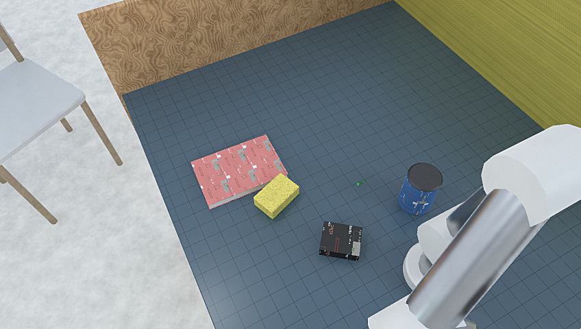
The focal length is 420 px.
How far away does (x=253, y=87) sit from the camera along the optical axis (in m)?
1.198

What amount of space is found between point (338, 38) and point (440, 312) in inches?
38.67

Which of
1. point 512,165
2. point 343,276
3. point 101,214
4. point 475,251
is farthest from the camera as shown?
point 101,214

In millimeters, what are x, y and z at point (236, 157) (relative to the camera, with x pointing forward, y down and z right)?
(1030, -18, -133)

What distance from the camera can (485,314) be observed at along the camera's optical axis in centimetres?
81.7

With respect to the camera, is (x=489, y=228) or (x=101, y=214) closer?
(x=489, y=228)

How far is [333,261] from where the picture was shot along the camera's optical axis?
2.909ft

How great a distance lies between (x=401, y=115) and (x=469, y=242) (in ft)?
2.143

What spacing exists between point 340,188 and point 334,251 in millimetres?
178

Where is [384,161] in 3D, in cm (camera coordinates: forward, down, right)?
(103.6, -0.8, 23.3)

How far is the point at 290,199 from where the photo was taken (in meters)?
0.956

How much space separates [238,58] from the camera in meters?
1.273

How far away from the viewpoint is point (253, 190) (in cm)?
98.9

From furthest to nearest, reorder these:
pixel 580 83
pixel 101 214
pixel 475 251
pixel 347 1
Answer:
pixel 101 214 > pixel 347 1 > pixel 580 83 > pixel 475 251

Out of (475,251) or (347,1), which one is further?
(347,1)

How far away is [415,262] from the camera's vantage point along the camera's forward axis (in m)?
0.845

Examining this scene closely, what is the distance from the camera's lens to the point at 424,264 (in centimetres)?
80.4

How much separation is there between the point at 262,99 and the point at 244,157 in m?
0.223

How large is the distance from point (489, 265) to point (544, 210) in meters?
0.094

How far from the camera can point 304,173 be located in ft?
3.346

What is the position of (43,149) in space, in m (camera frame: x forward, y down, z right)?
(2.075, -0.077, -1.233)

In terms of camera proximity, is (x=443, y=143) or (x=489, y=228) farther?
(x=443, y=143)

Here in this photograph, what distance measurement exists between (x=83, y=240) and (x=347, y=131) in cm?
130.8
